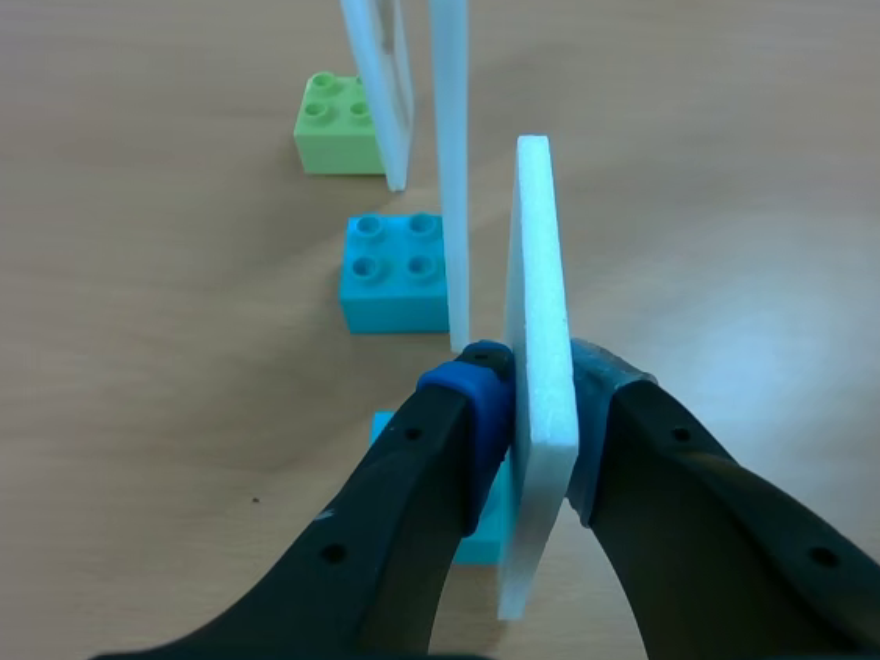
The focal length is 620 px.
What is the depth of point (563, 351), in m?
0.092
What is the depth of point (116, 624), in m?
0.144
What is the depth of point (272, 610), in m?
0.059
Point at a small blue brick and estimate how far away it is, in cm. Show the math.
Location: (393, 283)
Endpoints: (393, 216), (393, 332)
Apparent span = 332 - 216 = 116 px
True span: about 3.4 cm
Distance from the camera = focal length * true span / apparent span = 620 * 3.4 / 116 = 18.2 cm
